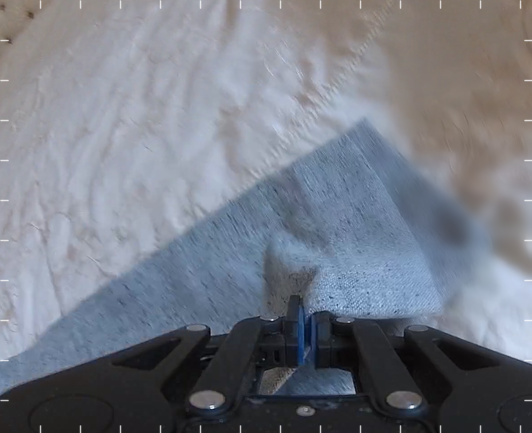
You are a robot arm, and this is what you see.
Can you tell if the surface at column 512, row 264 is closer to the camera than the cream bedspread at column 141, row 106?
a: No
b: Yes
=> b
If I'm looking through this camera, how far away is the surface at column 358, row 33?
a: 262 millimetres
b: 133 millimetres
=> a
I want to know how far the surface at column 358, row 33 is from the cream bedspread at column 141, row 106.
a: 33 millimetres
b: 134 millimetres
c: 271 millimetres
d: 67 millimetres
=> c
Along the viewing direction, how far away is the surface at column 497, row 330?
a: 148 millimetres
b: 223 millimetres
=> a
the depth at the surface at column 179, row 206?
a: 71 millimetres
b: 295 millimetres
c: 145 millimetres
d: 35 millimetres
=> b
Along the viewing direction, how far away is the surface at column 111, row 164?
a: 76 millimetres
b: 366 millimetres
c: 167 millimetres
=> b
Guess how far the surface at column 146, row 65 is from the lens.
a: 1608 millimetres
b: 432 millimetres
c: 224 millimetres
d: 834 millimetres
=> b
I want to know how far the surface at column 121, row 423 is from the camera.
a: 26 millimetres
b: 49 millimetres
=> b
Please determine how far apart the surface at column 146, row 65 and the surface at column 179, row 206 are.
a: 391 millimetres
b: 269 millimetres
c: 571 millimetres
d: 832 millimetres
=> b
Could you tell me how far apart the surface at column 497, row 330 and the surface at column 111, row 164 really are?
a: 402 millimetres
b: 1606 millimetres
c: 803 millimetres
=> a
